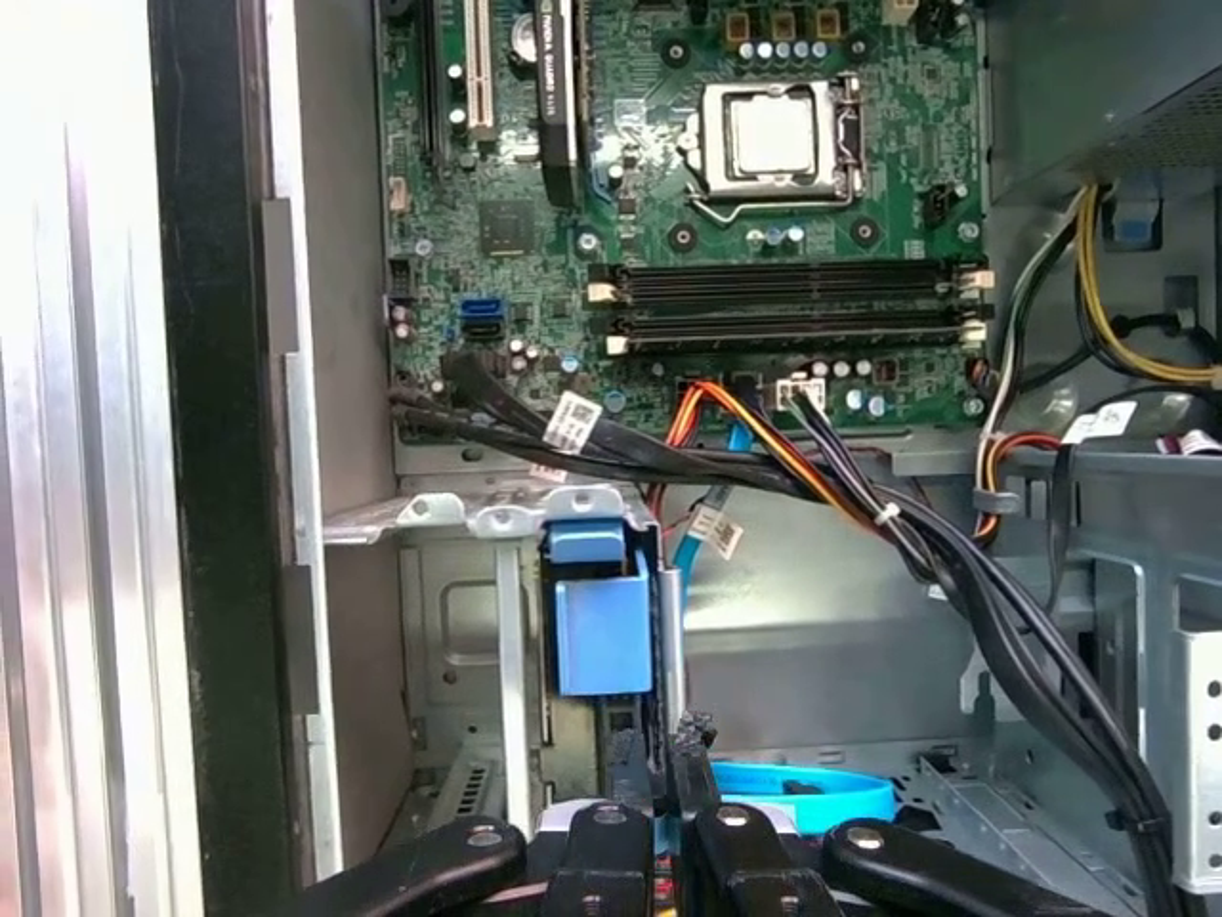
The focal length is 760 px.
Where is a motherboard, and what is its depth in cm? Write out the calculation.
Pixel: (652, 195)
Edges: (386, 215), (982, 215)
Apparent size = 982 - 386 = 596 px
Real size ≈ 24.4 cm
Depth = focal length · real size / apparent size = 760 · 24.4 / 596 = 31.1 cm
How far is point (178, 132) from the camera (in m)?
0.148
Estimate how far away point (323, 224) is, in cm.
23.1
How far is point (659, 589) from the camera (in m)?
0.182
